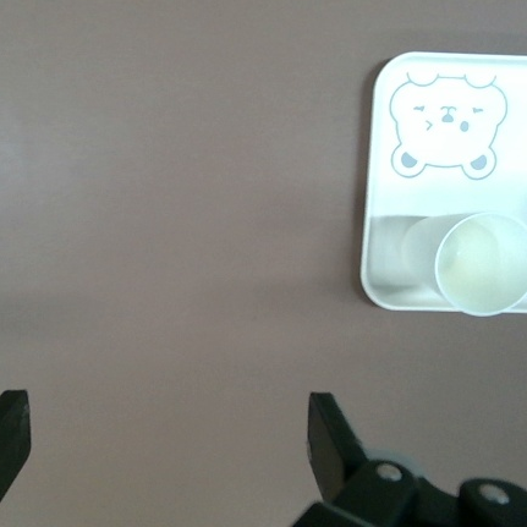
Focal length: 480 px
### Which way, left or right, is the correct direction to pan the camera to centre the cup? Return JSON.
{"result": "right"}

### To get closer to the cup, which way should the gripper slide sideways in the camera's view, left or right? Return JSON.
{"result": "right"}

